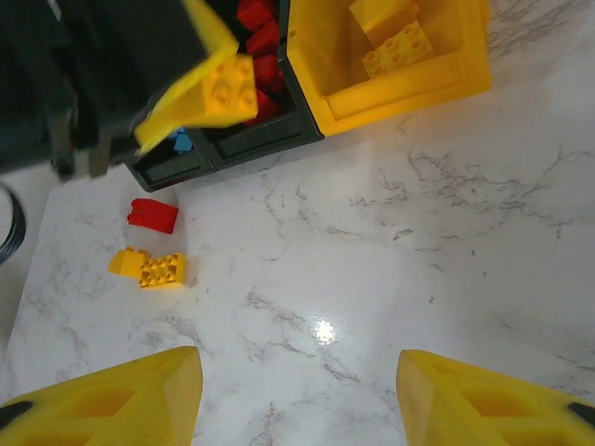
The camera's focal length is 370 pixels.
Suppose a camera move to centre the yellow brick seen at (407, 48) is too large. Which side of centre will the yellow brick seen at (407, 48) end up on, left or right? left
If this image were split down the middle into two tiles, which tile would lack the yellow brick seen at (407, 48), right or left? left
